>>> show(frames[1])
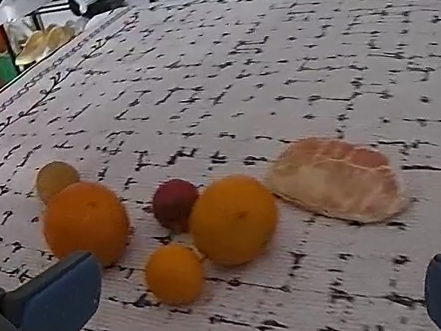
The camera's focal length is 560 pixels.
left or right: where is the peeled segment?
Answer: right
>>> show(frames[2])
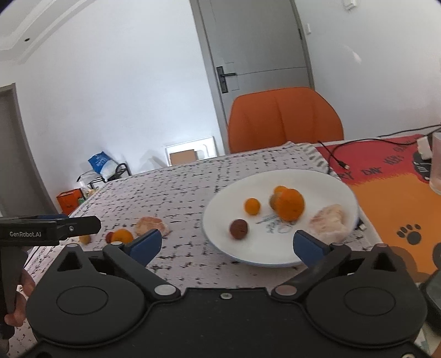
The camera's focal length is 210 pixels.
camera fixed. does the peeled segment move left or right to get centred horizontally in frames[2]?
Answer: left
